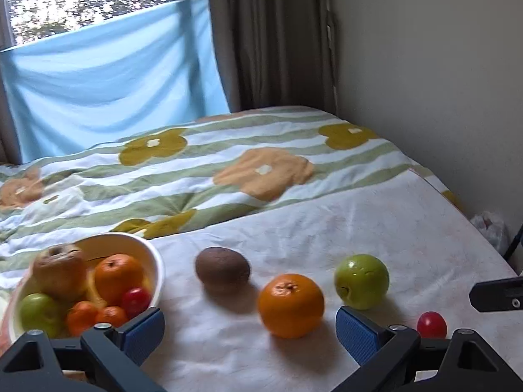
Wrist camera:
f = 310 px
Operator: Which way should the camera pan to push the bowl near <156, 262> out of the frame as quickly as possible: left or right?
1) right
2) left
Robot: 1)
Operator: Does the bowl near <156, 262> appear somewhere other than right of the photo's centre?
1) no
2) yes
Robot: 2)
